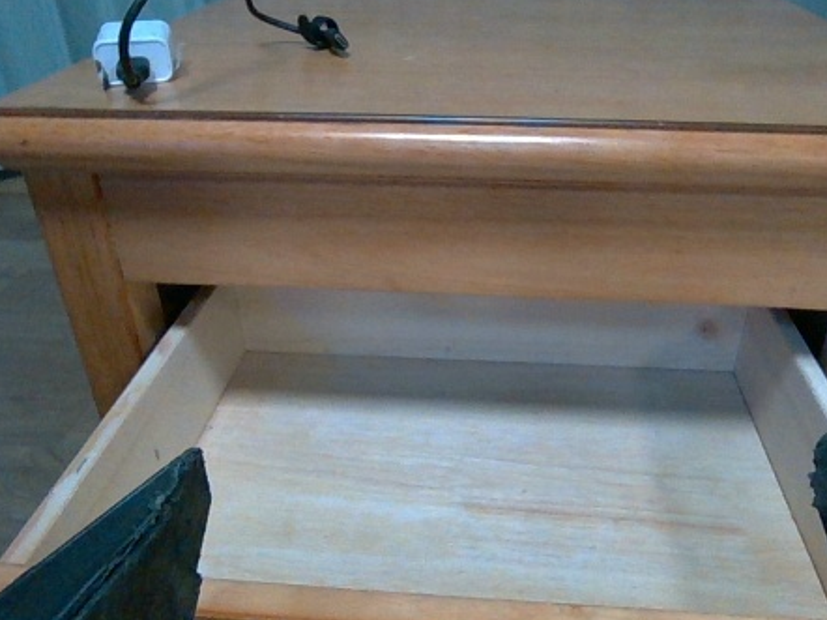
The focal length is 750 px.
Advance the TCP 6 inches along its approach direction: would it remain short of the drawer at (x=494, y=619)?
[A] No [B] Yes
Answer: A
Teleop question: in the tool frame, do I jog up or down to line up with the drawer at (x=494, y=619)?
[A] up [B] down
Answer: B
